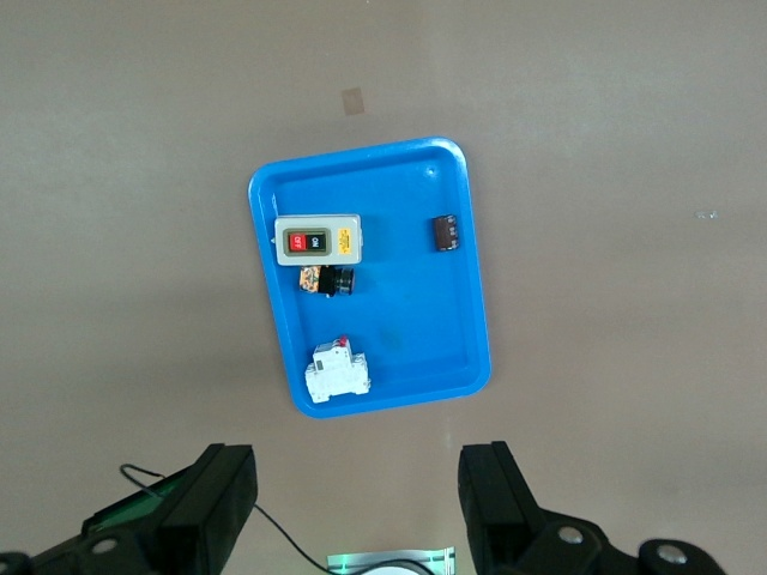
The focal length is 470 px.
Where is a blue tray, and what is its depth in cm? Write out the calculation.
Position in the image: (414, 312)
Opposite edges: (352, 149), (394, 406)
Size in pixels = √((394 − 352)² + (406 − 149)²) = 260 px
Real size ≈ 33.1 cm
Depth = focal length × real size ÷ size in pixels = 470 × 33.1 ÷ 260 = 59.8 cm
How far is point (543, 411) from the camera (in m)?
0.654
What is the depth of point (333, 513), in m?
0.681
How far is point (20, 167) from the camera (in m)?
0.568
